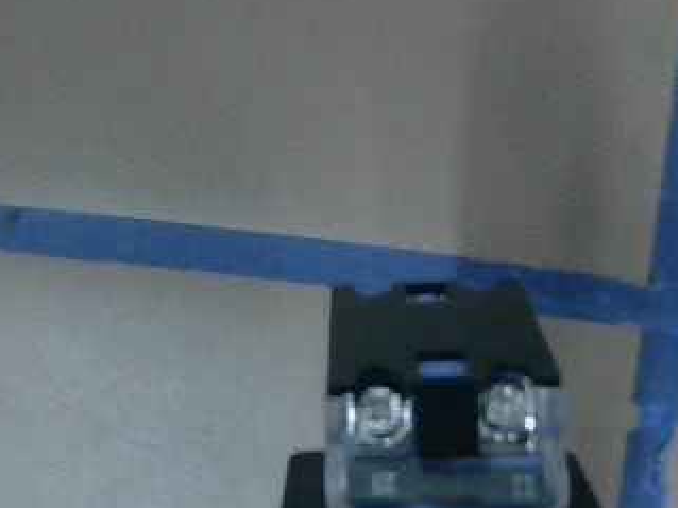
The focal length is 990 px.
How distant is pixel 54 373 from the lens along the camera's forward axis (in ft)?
0.712

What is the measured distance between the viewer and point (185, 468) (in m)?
0.216

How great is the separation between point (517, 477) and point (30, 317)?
0.124 m

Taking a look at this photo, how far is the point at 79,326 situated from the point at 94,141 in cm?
4.0

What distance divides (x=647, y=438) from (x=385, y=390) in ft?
0.299

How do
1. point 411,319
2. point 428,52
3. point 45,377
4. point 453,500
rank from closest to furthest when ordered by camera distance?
point 453,500 < point 411,319 < point 428,52 < point 45,377

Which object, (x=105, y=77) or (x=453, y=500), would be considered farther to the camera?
(x=105, y=77)

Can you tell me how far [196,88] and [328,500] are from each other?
10.0 centimetres

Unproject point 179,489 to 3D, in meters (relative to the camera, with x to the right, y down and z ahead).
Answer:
(-0.034, 0.050, 0.217)

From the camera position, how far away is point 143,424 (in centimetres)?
21.6

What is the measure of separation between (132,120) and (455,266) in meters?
0.074

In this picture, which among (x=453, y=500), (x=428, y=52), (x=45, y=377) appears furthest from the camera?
(x=45, y=377)

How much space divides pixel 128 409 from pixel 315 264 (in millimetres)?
51

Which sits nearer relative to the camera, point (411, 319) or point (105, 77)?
point (411, 319)

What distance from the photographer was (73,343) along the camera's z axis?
0.215m

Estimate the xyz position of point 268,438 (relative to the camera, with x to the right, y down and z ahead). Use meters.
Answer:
(-0.015, 0.039, 0.213)

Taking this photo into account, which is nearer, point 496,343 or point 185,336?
point 496,343

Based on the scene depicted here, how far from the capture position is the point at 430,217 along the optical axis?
20.1 cm

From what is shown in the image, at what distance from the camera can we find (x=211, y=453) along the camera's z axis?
0.215 metres

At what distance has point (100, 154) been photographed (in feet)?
0.683

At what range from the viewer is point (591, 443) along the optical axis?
0.204 meters

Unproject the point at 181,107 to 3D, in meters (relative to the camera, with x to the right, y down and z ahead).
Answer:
(-0.033, -0.031, 0.204)

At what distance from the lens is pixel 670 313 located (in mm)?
198
